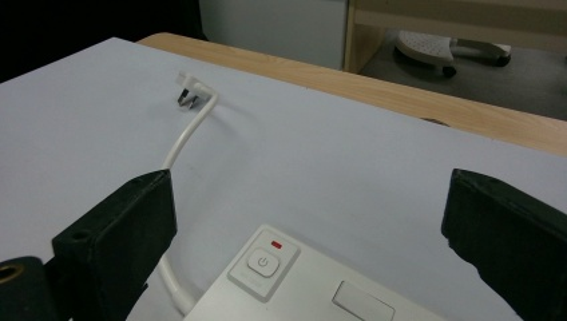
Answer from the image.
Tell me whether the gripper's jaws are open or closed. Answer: The gripper's jaws are open.
camera to the surface at (313, 241) distance pls
(Unit: cm) Roughly is fine. Answer: 21
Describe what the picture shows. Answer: A white device with a power button and a cable ending in a plug sits on a pale tabletop, between the two dark jaws of a gripper.
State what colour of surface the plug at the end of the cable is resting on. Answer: The plug is resting on a pale grey-white surface.
90cm: is the surface at (488, 63) farther than that from the camera? Answer: Yes.
